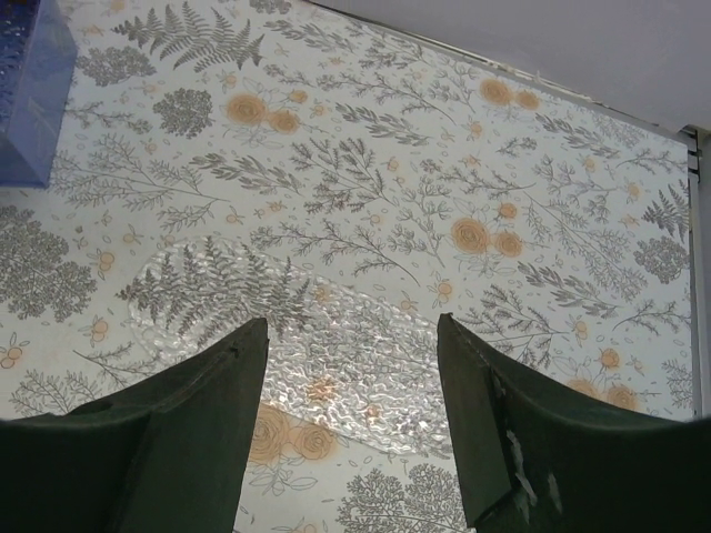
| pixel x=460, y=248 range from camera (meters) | 0.428 |
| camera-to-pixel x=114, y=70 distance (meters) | 0.439 |
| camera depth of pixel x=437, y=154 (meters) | 0.466 |
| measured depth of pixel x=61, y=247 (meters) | 0.364 |
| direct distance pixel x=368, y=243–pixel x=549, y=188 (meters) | 0.220 |
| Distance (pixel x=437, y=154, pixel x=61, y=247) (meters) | 0.365 |
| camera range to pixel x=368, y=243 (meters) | 0.413 |
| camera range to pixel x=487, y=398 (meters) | 0.092 |
